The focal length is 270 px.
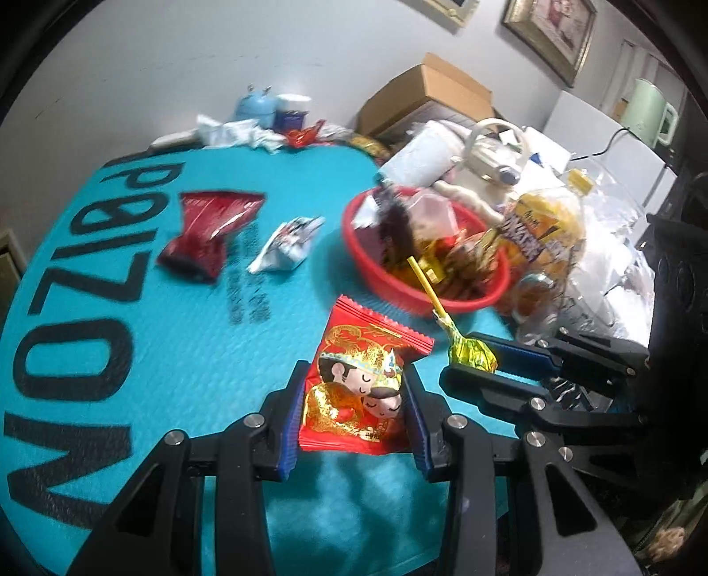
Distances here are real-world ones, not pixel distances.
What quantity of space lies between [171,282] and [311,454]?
19.6cm

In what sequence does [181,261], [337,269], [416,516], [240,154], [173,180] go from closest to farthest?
1. [416,516]
2. [181,261]
3. [337,269]
4. [173,180]
5. [240,154]

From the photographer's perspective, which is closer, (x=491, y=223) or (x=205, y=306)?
(x=205, y=306)

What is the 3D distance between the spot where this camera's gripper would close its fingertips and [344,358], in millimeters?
26

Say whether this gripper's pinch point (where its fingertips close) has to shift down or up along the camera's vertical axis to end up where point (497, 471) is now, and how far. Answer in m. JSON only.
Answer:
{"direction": "down", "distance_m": 0.018}

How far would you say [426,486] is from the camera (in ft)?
0.517

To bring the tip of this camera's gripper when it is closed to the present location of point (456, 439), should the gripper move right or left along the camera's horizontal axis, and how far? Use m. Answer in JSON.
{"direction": "right", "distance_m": 0.031}

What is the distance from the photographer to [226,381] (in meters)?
0.178

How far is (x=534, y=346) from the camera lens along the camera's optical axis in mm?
124

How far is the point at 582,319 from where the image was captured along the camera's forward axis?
0.244m

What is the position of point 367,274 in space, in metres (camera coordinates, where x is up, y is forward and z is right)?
(0.021, 0.225, 0.012)

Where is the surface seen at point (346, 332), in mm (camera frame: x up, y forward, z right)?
(-15, 121, -3)

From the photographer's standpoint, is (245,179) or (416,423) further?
(245,179)

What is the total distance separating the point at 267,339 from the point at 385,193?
7.06 inches

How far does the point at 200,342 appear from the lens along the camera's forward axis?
0.625ft

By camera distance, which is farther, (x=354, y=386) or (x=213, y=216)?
(x=213, y=216)

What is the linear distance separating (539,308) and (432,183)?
0.829 ft

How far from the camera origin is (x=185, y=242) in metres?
0.197

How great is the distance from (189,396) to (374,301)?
18.5 cm

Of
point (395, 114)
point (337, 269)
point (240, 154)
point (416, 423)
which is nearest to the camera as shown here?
point (416, 423)

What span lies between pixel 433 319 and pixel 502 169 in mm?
203

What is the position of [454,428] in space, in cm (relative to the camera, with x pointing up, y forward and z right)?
(-3.9, 7.2, 3.1)

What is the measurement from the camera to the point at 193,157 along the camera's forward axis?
14.91 inches

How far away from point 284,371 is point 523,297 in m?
0.257

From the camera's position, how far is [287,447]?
7.1 centimetres

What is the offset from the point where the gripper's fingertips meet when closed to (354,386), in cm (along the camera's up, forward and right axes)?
(0.1, -2.8, 0.1)

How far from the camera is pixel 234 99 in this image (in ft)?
1.373
